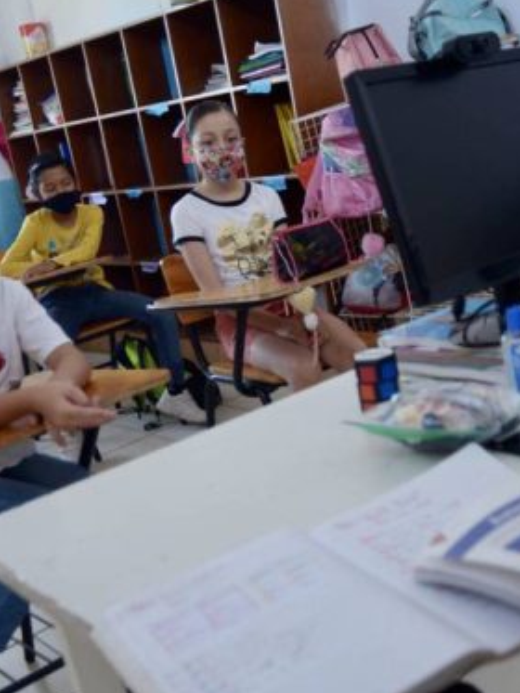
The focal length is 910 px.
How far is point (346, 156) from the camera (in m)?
3.244
